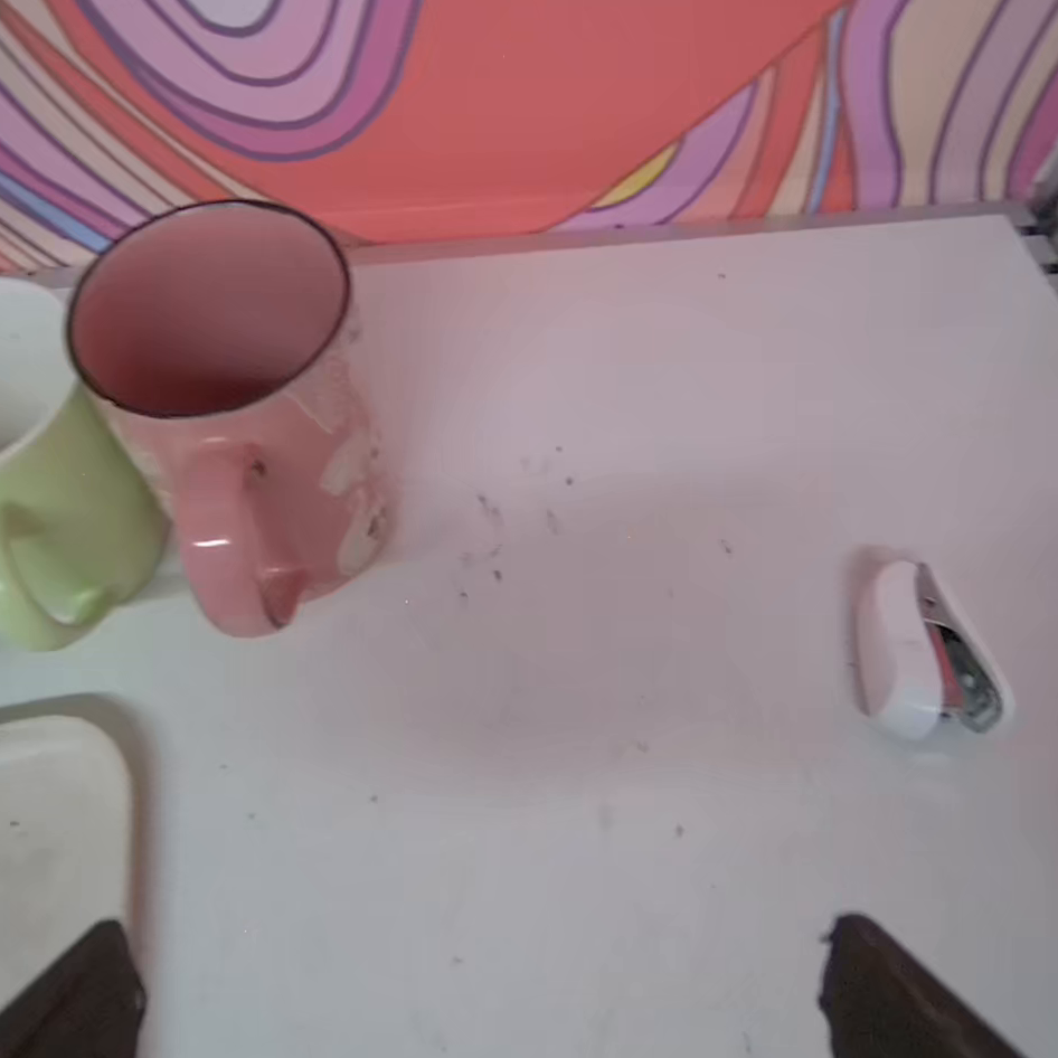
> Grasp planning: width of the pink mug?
My estimate is 64 millimeters.
